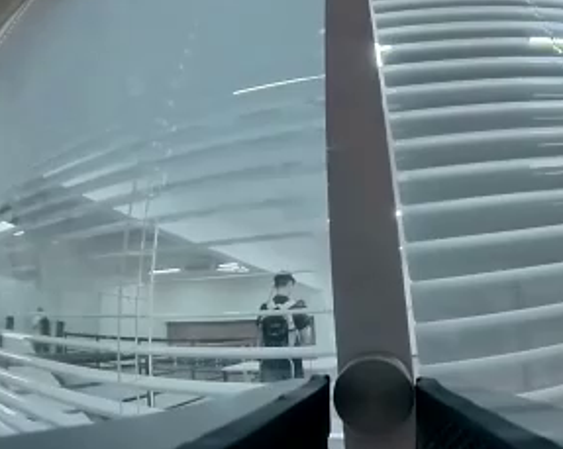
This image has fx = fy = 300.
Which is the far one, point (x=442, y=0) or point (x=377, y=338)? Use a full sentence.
Between point (x=442, y=0) and point (x=377, y=338), the object deeper in the scene is point (x=442, y=0).
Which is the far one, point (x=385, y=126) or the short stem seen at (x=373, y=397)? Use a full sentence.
Between point (x=385, y=126) and the short stem seen at (x=373, y=397), the object deeper in the scene is point (x=385, y=126).
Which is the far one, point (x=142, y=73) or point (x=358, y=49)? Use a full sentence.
Between point (x=142, y=73) and point (x=358, y=49), the object deeper in the scene is point (x=142, y=73).
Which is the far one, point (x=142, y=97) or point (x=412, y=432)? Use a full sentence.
Between point (x=142, y=97) and point (x=412, y=432), the object deeper in the scene is point (x=142, y=97).
